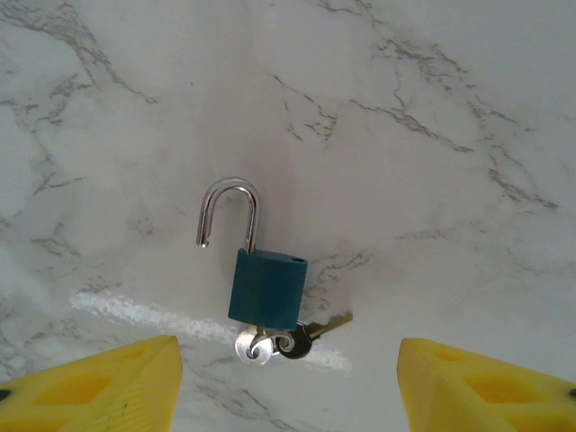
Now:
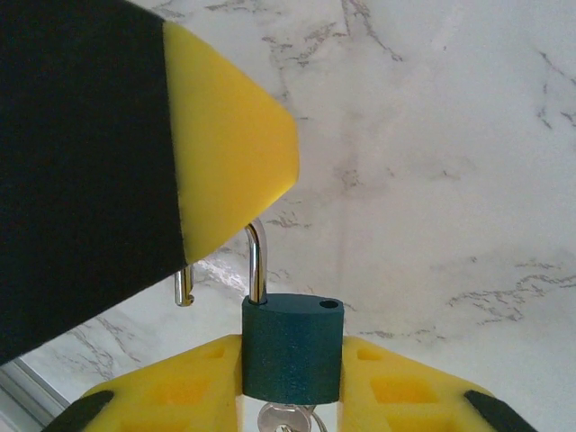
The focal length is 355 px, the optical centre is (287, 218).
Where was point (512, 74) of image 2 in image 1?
[258, 98]
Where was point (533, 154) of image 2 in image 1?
[296, 165]
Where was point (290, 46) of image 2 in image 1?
[35, 105]
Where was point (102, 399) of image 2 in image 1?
on the gripper
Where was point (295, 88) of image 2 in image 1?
[57, 149]
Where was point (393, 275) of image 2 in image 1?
[215, 306]
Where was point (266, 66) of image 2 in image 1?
[15, 131]
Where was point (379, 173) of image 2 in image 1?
[170, 215]
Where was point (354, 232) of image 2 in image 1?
[165, 277]
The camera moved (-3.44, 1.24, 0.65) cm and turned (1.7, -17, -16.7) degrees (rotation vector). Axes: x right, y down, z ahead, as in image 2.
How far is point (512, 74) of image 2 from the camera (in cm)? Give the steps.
In image 1: (258, 98)
Lens distortion: small
Without the rotation = (258, 98) rotated by (-1.7, 17, 16.7) degrees = (398, 118)
Parallax in x = 398 - 512 = -114 px
Pixels from centre = 398 - 287 = 111 px
Depth = (focal length · move right - pixels from centre · move ahead) / parallax = (355 · (-3.44) - 111 · 0.65) / (-114) = (-1221.2 - 72.15) / (-114) = -1293.35 / (-114) = 11.3 cm
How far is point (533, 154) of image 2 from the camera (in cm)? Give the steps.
In image 1: (296, 165)
Lens distortion: small
Without the rotation = (296, 165) rotated by (-1.7, 17, 16.7) degrees = (418, 194)
Parallax in x = 418 - 533 = -115 px
Pixels from centre = 418 - 287 = 131 px
Depth = (focal length · move right - pixels from centre · move ahead) / parallax = (355 · (-3.44) - 131 · 0.65) / (-115) = (-1221.2 - 85.15) / (-115) = -1306.35 / (-115) = 11.4 cm
